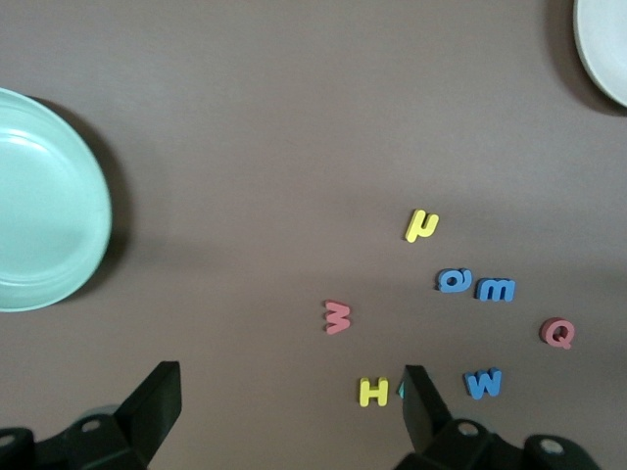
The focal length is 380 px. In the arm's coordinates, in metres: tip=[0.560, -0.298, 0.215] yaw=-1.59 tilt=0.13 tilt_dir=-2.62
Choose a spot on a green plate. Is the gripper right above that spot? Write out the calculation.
Green plate: pixel (55, 203)
Spot straight below the gripper: (291, 257)
Error right in the picture ≈ -0.215 m
Error up in the picture ≈ 0.061 m
Picture right, in the arm's axes = (cos(yaw), sin(yaw)) = (cos(-1.59), sin(-1.59)) = (-0.019, -1.000)
Picture up, in the arm's axes = (-sin(yaw), cos(yaw)) = (1.000, -0.019)
Move = error right × picture right + error up × picture up = -0.215 × (-0.019, -1.000) + 0.061 × (1.000, -0.019) = (0.065, 0.214) m
Target = tip + move = (0.560, -0.298) + (0.065, 0.214) = (0.625, -0.084) m
Length of the move = √(0.065² + 0.214²) = 0.224 m
Lined up (within 0.02 m)? 0.224 ≥ 0.02, so no
